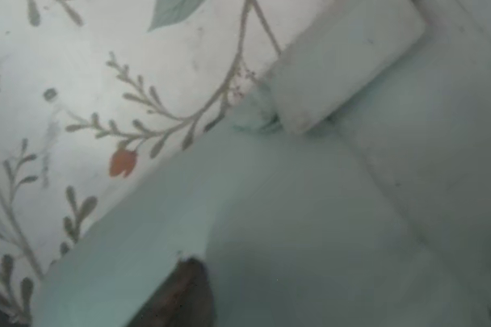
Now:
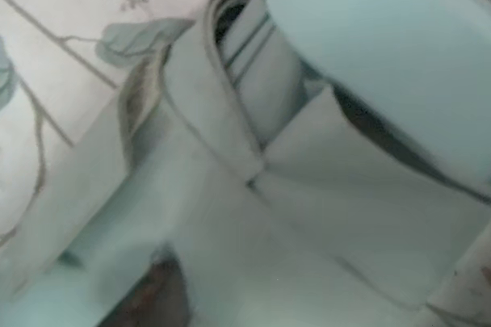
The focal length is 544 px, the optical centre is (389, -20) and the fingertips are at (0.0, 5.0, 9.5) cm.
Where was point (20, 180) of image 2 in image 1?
[215, 64]
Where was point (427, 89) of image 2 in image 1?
out of view
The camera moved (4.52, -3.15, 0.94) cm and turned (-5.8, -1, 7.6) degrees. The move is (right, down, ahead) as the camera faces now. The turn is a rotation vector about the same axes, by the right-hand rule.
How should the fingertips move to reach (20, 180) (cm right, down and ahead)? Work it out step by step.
In image 1: (215, 64)
Lens distortion: small
With the camera's turn undone = (215, 64) rotated by (5.8, 1, -7.6) degrees = (236, 29)
Parallax in x = 236 - 20 = 216 px
Pixels from centre = 236 - 389 = -153 px
Depth = (focal length * move right - pixels from centre * move ahead) / parallax = (544 * 4.52 - (-153) * 0.94) / 216 = (2458.88 - (-143.82)) / 216 = 2602.7 / 216 = 12.0 cm
Right of the camera: about -8.1 cm
Down from the camera: about 4.1 cm
From the fingertips = (right, down, depth) - fingertips = (-8.1, 4.1, 12.0) - (0.0, 5.0, 9.5) = (-8.1, -0.9, 2.5) cm
Would the fingertips close on that exact spot? no
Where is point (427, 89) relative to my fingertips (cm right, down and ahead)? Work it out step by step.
In image 1: out of view, so can't triangulate
Estimated depth: about 9.0 cm
Right of the camera = (x - centre x) * depth / focal length = (427 - 389) * 9.0 / 544 = 0.6 cm
Down from the camera = (y - centre y) * depth / focal length = (89 - (-20)) * 9.0 / 544 = 1.8 cm
From the fingertips = (right, down, depth) - fingertips = (0.6, 1.8, 9.0) - (0.0, 5.0, 9.5) = (0.6, -3.2, -0.5) cm
Would the fingertips close on that exact spot? no
